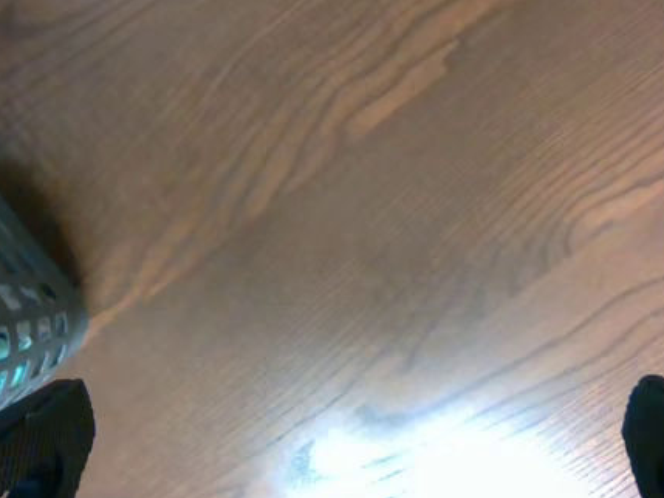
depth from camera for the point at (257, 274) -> About 43.6 cm.
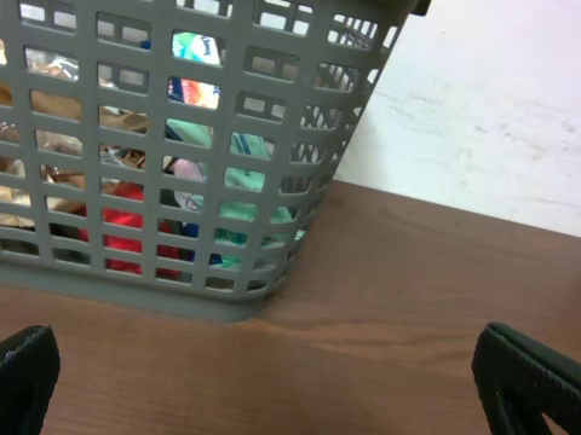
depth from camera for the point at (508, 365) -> About 8.5 cm.
